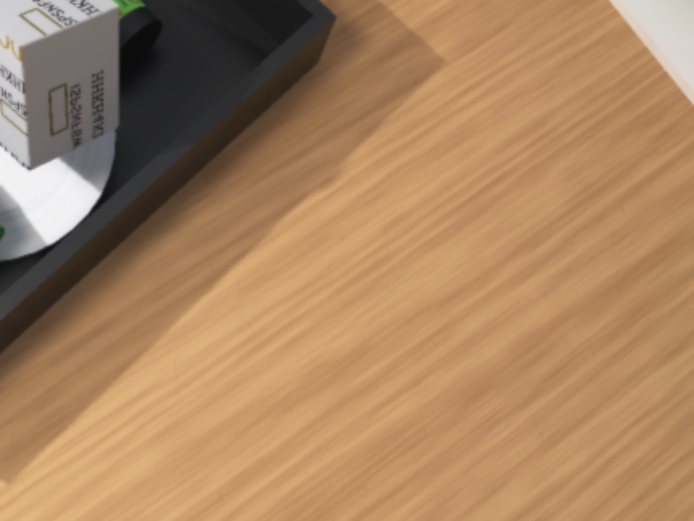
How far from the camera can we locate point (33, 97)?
54.4cm

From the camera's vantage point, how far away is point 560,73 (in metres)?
0.77

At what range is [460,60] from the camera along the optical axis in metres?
0.76

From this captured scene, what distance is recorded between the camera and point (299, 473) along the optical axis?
2.184 feet

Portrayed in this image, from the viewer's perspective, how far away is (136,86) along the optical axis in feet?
2.30

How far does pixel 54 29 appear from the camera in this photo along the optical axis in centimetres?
52.9
